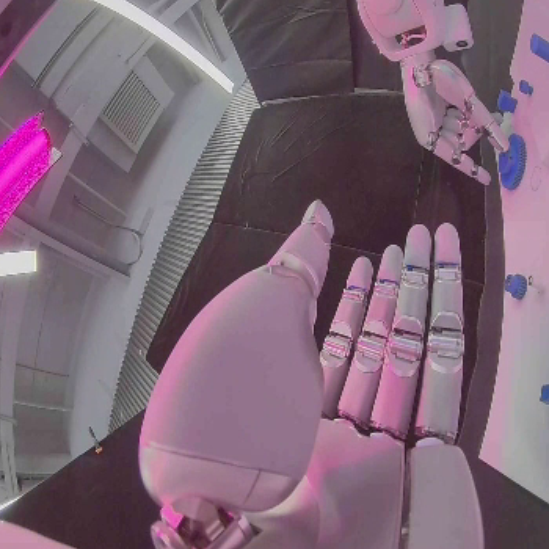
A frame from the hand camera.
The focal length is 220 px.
Query: Which sits further from the lens, point column 132, row 278 or point column 367, row 90?
Result: Point column 132, row 278
Query: In this picture, how far from the camera is point column 386, row 189? (Unit: metres)
Result: 0.777 m
Query: Please tell me the depth of point column 154, row 276 as seen from the camera. (Unit: metres)
Result: 1.486 m
